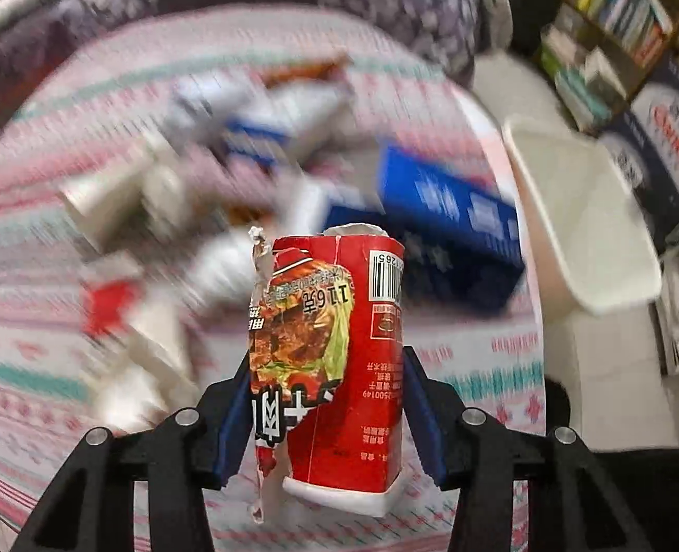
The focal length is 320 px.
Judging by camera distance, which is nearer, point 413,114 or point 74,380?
point 74,380

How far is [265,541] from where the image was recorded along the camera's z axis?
136 millimetres

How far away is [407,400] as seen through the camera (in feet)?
0.322

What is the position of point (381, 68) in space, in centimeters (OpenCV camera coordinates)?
(4.8, -22.8, 29.8)

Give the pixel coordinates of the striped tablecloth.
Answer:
[15,349]

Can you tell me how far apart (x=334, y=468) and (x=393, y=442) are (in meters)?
0.020

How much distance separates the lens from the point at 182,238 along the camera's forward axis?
0.202 m

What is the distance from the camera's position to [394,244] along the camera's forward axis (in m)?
0.101

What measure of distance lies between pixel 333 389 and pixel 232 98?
0.216 m

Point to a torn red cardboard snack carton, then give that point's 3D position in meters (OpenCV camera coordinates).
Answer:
(333, 359), at (-0.002, 0.024, 0.089)

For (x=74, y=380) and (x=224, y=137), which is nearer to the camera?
(x=74, y=380)

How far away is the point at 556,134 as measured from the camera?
0.315m

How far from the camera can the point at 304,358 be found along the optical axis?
0.090 meters

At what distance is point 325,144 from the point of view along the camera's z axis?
0.799ft

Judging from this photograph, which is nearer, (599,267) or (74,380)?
(74,380)

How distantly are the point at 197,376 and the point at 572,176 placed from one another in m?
0.523

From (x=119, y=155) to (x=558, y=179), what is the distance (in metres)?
0.553

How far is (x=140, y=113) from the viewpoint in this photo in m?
0.243

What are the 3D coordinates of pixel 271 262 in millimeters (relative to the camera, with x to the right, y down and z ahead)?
(-22, -4, 102)
